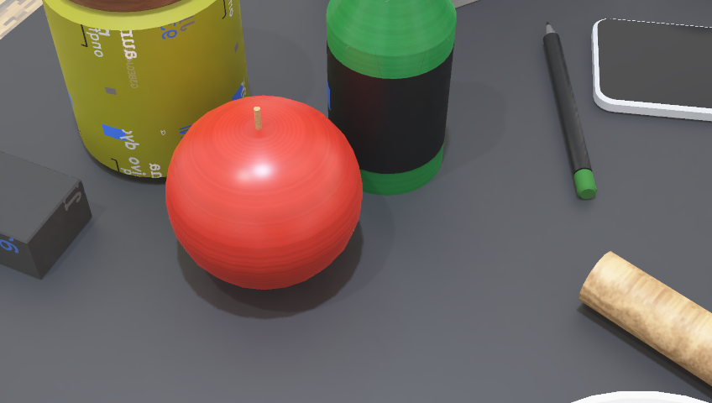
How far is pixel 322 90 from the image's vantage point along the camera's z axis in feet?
1.69

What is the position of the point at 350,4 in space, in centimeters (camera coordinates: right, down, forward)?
(-0.2, -8.0, 40.5)

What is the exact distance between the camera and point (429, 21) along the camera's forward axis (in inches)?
15.87

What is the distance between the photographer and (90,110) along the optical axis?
0.44 metres

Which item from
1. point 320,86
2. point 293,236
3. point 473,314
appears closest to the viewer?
point 293,236

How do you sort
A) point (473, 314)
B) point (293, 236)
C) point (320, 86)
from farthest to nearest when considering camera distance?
point (320, 86), point (473, 314), point (293, 236)

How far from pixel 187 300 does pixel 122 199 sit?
6.9 centimetres

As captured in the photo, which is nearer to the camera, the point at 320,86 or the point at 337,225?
the point at 337,225

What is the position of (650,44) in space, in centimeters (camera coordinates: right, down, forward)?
(15.7, -8.3, 52.7)

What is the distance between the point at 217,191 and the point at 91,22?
0.09m

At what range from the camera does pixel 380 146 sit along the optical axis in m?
0.44

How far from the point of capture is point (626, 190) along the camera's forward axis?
46.9 cm

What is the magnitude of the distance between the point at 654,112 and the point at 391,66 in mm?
165

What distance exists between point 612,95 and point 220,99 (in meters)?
0.20

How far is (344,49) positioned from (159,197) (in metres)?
0.12

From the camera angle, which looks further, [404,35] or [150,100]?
[150,100]

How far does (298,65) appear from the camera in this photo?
0.53 m

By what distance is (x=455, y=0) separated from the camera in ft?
1.82

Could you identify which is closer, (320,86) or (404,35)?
(404,35)

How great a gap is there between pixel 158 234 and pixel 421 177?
0.12 m

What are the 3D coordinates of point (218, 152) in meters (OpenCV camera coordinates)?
(-0.053, -0.019, 0.383)

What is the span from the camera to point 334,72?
42.8 cm

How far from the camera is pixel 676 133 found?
0.49 metres
